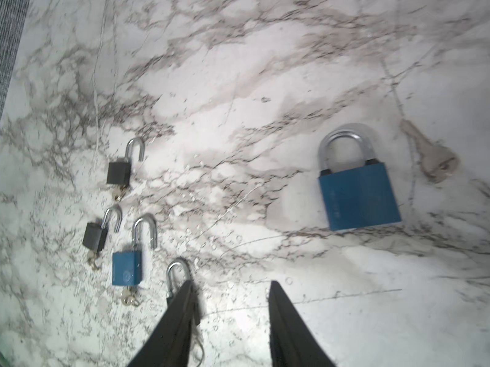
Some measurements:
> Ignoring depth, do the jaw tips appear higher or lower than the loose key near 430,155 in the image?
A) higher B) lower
B
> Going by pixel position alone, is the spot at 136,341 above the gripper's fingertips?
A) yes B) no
B
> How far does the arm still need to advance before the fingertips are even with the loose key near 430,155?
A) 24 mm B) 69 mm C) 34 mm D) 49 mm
B
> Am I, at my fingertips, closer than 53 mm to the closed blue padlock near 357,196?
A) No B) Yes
A
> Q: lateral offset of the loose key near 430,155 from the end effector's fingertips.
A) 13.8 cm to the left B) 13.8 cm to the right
B
